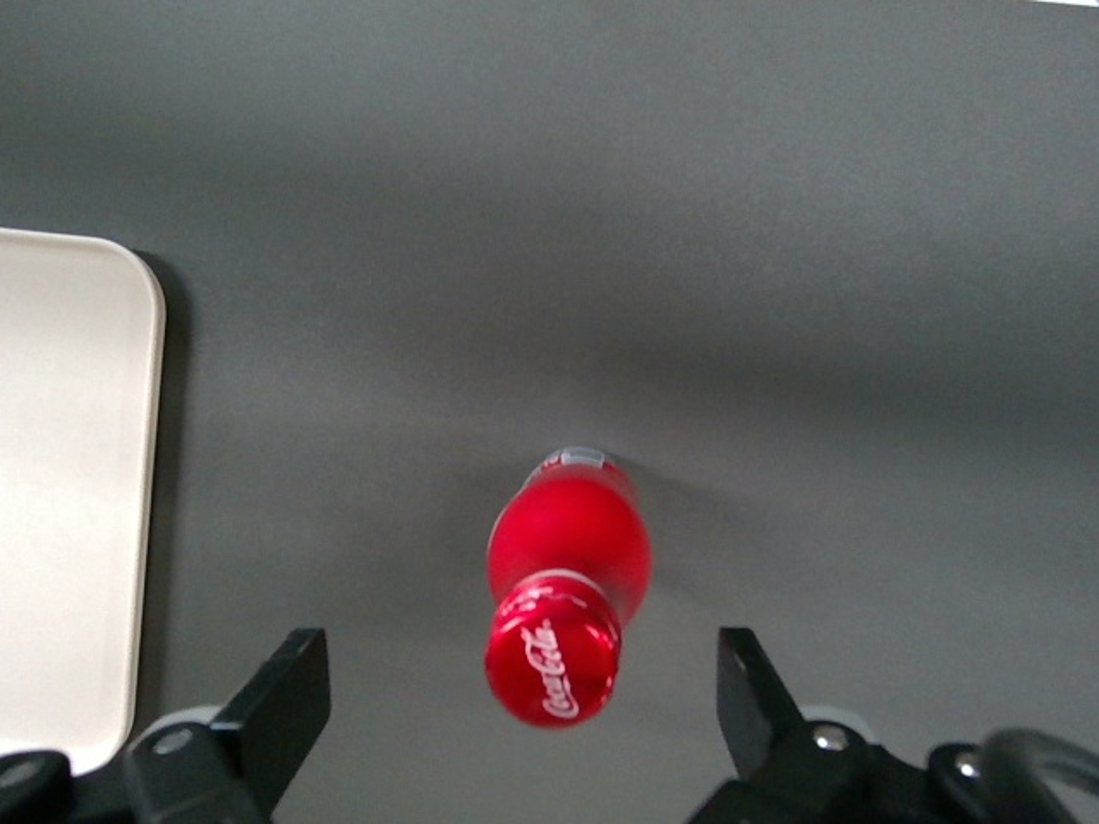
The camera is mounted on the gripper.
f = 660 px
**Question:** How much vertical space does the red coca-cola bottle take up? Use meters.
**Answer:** 0.178 metres.

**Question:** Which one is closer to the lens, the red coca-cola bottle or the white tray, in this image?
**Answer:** The red coca-cola bottle.

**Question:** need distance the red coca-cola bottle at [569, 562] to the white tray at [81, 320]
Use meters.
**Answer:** 0.288 metres.

